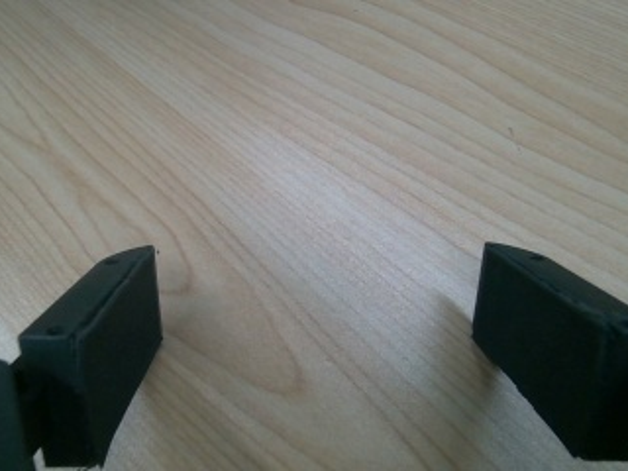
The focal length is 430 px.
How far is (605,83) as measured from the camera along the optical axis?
15.2 centimetres

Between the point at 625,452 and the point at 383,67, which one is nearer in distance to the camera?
the point at 625,452

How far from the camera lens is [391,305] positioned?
0.104 m

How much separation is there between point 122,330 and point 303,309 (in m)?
0.045

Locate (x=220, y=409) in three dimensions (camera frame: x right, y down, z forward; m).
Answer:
(-0.020, 0.037, 0.090)

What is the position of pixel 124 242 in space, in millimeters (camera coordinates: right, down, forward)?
(-50, 2, 109)

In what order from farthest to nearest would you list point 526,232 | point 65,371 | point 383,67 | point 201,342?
point 383,67, point 526,232, point 201,342, point 65,371

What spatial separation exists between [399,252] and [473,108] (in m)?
0.063

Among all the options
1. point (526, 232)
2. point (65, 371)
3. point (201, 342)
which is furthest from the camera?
point (526, 232)

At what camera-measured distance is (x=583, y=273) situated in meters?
0.114

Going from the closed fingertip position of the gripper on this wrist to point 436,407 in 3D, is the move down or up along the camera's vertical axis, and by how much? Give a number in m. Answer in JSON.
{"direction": "down", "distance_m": 0.031}

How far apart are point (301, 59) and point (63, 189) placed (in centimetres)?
8.9

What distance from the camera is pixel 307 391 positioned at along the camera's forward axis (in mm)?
93

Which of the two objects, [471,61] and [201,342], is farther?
[471,61]

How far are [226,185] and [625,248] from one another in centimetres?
10.8

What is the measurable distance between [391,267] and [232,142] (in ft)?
0.199

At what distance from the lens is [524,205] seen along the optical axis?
12.4 cm

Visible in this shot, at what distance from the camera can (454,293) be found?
0.107 metres

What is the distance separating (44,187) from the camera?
115mm

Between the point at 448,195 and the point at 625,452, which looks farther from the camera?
the point at 448,195

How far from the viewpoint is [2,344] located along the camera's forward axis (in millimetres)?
93

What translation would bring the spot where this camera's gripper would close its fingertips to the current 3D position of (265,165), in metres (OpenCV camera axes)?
(-0.014, -0.027, 0.012)

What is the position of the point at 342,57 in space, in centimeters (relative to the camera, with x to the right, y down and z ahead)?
(1.0, -6.3, 15.2)

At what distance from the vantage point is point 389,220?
0.383ft

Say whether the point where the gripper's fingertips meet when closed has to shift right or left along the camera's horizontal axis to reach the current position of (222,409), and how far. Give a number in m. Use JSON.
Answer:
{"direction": "left", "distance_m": 0.019}

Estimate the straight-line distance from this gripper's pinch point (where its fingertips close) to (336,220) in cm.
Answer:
1.2

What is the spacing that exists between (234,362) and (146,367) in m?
0.019
